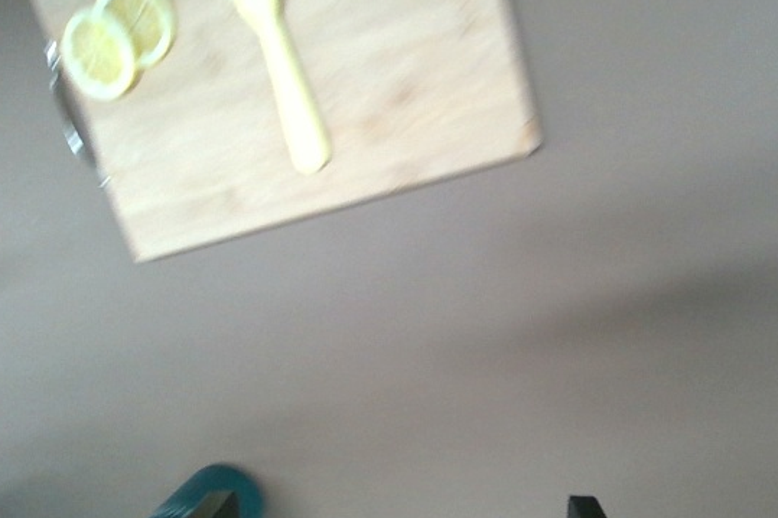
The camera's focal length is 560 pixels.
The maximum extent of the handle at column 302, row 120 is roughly 11.1cm.
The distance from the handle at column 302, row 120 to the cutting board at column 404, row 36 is 9.6cm.
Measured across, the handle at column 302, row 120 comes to 2.6cm.
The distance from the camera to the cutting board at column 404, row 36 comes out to 39.3cm.
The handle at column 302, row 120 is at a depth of 41.4cm.
